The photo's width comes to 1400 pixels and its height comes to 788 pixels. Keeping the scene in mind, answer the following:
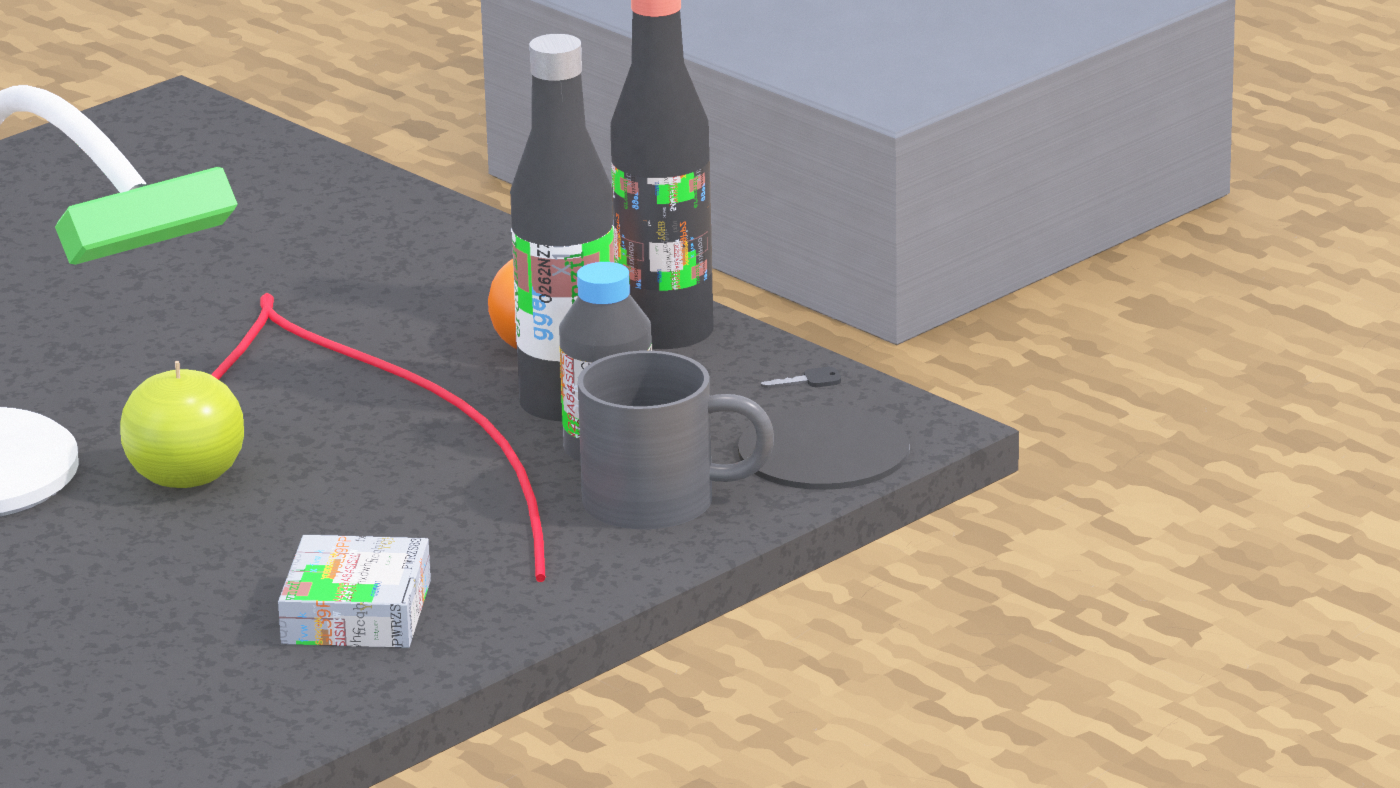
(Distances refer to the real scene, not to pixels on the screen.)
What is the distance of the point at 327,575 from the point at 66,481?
0.231 metres

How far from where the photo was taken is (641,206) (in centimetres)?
293.3

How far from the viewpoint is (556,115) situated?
110.84 inches

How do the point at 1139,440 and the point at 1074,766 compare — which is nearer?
the point at 1074,766

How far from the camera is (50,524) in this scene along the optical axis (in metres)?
2.784

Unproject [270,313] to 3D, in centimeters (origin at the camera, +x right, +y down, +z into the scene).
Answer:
(-26.8, -5.0, 302.1)

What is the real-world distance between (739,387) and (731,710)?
93.7cm

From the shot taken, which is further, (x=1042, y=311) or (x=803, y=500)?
(x=1042, y=311)

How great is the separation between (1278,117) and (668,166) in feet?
6.684

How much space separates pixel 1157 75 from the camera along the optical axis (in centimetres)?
455.0

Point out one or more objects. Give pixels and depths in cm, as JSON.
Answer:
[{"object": "bottle", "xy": [663, 182], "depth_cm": 292.3}, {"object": "key", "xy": [810, 378], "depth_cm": 292.5}]

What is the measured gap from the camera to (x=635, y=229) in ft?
9.652

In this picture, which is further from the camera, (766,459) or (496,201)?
(496,201)

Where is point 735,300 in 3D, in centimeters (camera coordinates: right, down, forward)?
(3.3, -8.7, 450.4)

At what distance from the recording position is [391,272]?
3.082 meters

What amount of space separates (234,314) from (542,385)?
0.253 meters

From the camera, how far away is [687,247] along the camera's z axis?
2947 millimetres

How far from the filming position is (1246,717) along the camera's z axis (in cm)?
379.7
